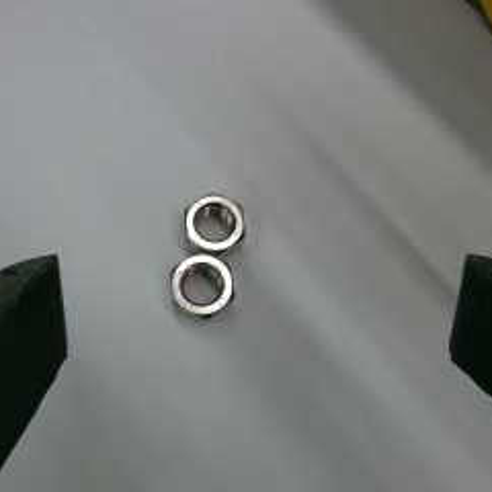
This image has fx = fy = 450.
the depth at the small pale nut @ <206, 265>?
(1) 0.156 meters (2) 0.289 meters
(1) 0.156 meters
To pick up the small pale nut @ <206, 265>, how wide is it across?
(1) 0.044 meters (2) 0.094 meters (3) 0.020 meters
(3) 0.020 meters
